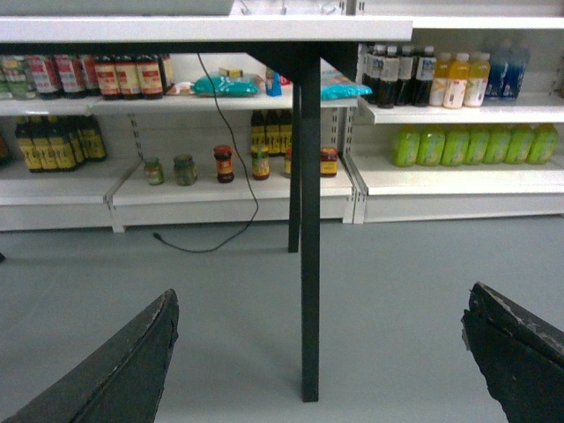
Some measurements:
For this image, determine the depth of the point at (74, 391). No need to be exact. Reply in plain English. Answer: The point at (74, 391) lies at roughly 64 mm from the camera.
For this image, determine the depth of the point at (314, 286). No need to be exact. Reply in plain English. Answer: The point at (314, 286) lies at roughly 733 mm from the camera.
For this image, determine the depth of the point at (219, 157). No need to be exact. Reply in plain English. Answer: The point at (219, 157) lies at roughly 1347 mm from the camera.
For this image, determine the depth of the point at (316, 368). No need to be exact. Reply in plain English. Answer: The point at (316, 368) lies at roughly 783 mm from the camera.
For this image, determine the depth of the point at (411, 189). No need to be exact. Reply in plain English. Answer: The point at (411, 189) lies at roughly 1371 mm from the camera.
For this image, determine the depth of the point at (459, 129). No need to be exact. Reply in plain English. Answer: The point at (459, 129) lies at roughly 1466 mm from the camera.
Give me the depth of the point at (118, 64). No need to be exact. Reply in plain English. Answer: From where the picture was taken, the point at (118, 64) is about 1181 mm away.
How distant is the point at (118, 64) from the point at (411, 189)? No need to be exact. Reply in plain English. Answer: Straight-line distance, the point at (411, 189) to the point at (118, 64): 1146 mm.
